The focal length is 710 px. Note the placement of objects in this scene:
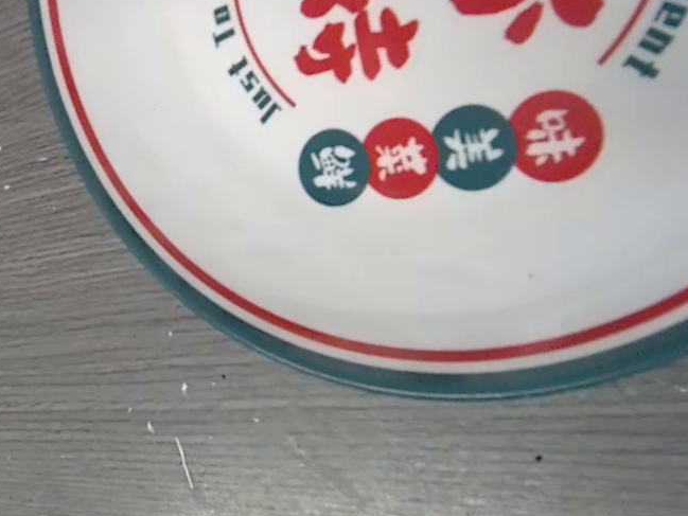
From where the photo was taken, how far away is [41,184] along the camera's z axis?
0.241 metres

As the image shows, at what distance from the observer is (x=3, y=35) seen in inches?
9.21

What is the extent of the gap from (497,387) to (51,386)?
16.9cm

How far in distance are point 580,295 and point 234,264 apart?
0.258 feet

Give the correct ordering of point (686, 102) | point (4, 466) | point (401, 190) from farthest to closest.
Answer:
point (4, 466)
point (401, 190)
point (686, 102)

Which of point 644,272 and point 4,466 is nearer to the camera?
point 644,272

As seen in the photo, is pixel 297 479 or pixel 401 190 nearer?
pixel 401 190

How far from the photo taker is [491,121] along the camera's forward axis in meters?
0.172

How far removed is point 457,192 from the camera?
177mm

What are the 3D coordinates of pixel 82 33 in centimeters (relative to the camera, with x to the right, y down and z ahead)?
(-7.3, -5.9, 18.5)

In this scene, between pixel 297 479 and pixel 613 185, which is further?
pixel 297 479

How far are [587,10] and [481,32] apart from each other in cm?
2.0

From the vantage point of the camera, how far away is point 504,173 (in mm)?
173

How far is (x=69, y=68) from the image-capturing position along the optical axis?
18.5cm

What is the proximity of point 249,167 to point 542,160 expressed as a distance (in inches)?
2.72

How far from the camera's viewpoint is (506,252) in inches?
6.85

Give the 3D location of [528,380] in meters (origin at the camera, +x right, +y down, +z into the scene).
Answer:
(0.035, 0.023, 0.166)

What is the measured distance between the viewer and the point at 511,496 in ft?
0.696

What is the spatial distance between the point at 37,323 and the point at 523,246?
0.175 m

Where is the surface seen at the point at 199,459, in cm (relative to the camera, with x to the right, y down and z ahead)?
(-5.0, 6.3, 24.3)

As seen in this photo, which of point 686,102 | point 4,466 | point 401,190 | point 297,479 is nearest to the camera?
point 686,102

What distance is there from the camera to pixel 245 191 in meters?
0.190

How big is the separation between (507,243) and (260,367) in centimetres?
9.0
